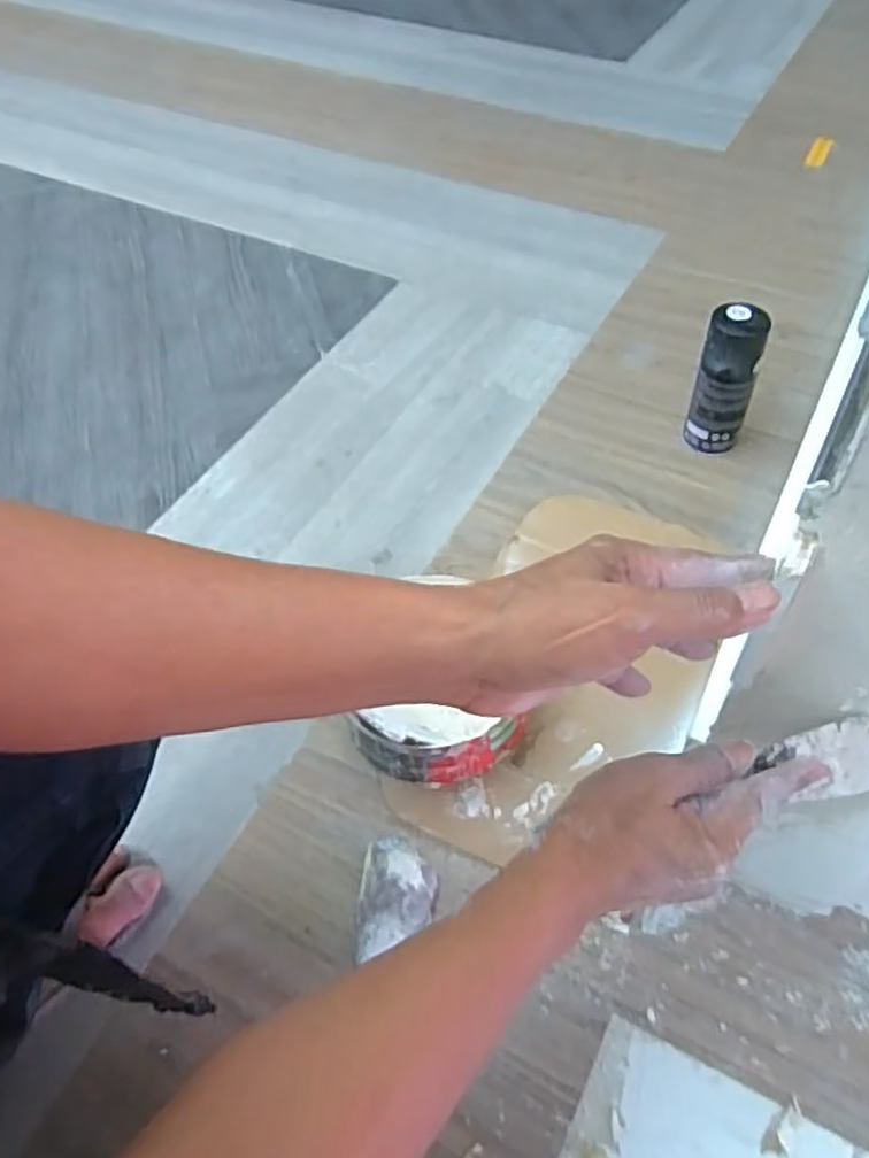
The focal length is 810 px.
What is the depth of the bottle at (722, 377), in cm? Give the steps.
Opposite edges: (746, 302), (706, 454)
True size ≈ 17.9 cm
Size in the image = sqrt((746 - 706)^2 + (454 - 302)^2) = 157 px
Distance = focal length * true size / size in the image = 810 * 17.9 / 157 = 92.4 cm
